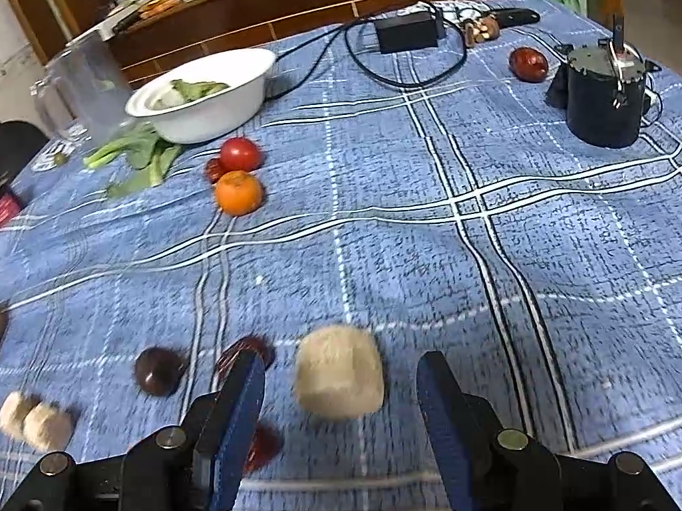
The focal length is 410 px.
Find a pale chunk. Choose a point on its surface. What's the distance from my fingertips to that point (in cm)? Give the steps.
Where the fingertips would meet: pixel (341, 366), depth ≈ 12.9 cm
Pale chunk: pixel (339, 381), depth ≈ 14.5 cm
Forward = object depth - fingertip depth = 14.5 - 12.9 = 1.6 cm
Right of the fingertips ≈ -0.1 cm
Down from the fingertips ≈ 1.0 cm
Straight-line distance = sqrt(forward^2 + right^2 + down^2) = sqrt(1.6^2 + (-0.1)^2 + 1.0^2) = 1.9 cm
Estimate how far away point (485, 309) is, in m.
0.169
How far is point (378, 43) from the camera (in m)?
0.437
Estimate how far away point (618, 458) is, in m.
0.064
